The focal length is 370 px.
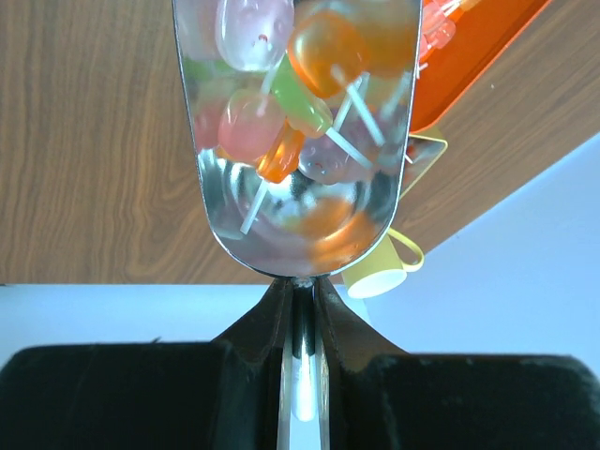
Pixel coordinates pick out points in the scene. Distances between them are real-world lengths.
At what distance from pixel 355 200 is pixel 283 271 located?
3.2 cm

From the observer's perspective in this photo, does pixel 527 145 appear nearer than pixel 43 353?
No

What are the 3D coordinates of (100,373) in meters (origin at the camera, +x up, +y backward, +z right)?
(-0.013, -0.033, -0.018)

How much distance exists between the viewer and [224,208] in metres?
0.11

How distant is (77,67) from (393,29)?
24.6 centimetres

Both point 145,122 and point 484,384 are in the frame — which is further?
point 145,122

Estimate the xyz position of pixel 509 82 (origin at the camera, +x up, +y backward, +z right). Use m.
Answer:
(0.156, -0.383, 0.212)

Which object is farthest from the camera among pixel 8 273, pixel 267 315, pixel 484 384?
pixel 8 273

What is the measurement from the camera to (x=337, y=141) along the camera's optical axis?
0.358 feet

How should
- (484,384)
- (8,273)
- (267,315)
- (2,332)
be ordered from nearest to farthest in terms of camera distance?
1. (484,384)
2. (267,315)
3. (8,273)
4. (2,332)

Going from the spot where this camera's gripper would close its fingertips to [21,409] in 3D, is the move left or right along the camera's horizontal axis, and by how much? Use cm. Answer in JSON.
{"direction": "left", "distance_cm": 2.3}

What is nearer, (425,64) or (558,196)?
(425,64)

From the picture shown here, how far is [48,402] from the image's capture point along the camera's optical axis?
31mm

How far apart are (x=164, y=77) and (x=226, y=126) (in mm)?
210

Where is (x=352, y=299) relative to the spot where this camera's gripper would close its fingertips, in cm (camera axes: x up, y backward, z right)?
(-13.9, -69.3, 10.5)

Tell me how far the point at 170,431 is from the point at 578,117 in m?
0.60

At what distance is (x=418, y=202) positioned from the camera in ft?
1.80

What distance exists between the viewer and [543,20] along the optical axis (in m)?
0.33

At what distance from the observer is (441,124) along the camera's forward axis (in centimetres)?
41.0

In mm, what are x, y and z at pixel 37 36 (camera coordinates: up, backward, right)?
(122, -228, -169)

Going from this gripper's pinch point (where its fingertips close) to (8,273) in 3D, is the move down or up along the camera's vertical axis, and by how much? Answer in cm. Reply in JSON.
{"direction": "down", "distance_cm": 3.1}

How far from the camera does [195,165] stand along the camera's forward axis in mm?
359

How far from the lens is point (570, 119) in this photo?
0.47 metres

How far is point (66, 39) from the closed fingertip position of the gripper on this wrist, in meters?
0.22

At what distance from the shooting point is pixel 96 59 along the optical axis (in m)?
0.25

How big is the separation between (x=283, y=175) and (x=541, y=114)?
1.522 ft

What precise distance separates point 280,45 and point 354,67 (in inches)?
0.83
